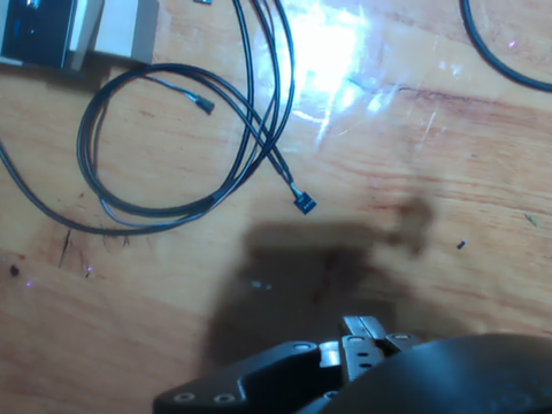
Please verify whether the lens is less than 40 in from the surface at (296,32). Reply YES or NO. YES
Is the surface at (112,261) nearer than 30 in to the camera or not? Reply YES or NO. YES
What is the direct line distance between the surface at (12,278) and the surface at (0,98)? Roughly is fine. 6 in
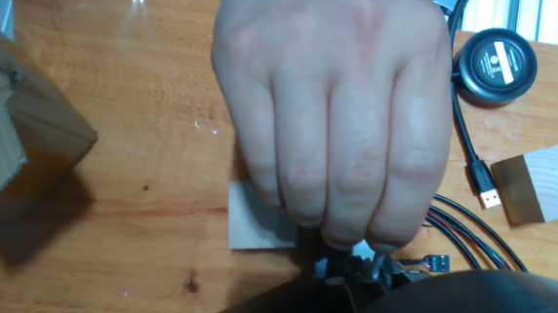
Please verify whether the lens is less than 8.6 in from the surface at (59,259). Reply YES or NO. NO
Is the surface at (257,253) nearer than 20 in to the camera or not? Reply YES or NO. YES
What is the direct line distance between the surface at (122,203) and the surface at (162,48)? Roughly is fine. 5 in
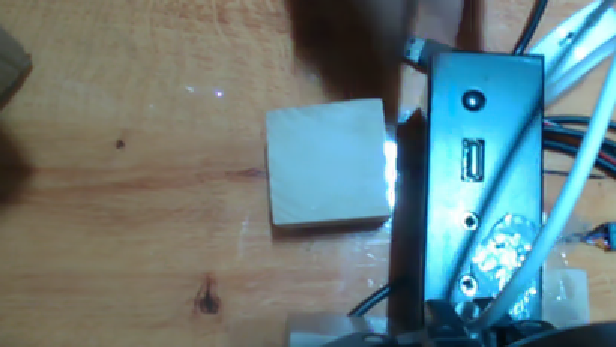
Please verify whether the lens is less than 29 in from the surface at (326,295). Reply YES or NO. YES
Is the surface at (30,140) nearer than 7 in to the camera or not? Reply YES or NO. NO
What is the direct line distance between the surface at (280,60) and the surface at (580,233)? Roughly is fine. 7 in
